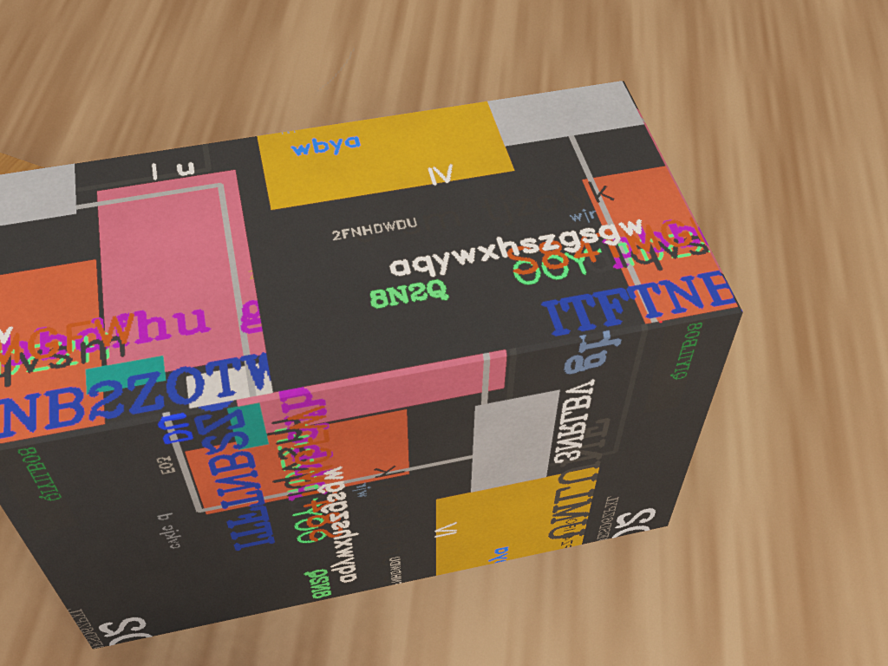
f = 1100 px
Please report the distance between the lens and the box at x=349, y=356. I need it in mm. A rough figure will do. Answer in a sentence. The box at x=349, y=356 is at a depth of 184 mm.
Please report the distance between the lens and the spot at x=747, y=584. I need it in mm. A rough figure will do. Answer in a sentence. The spot at x=747, y=584 is at a depth of 246 mm.
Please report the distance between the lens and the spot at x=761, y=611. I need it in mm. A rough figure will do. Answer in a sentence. The spot at x=761, y=611 is at a depth of 242 mm.
